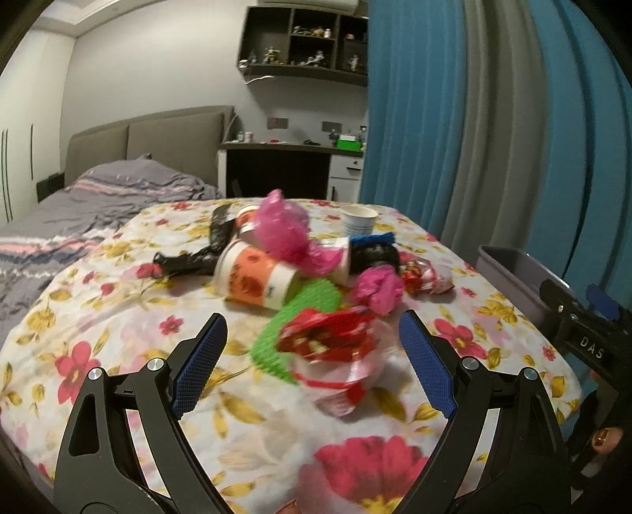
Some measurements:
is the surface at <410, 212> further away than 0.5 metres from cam Yes.
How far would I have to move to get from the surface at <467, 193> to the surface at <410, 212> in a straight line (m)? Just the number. 0.37
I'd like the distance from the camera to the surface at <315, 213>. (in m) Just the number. 0.64
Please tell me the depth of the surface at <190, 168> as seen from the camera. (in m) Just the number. 1.53
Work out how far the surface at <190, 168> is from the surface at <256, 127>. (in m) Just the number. 0.66
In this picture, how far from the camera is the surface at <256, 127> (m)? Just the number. 1.79
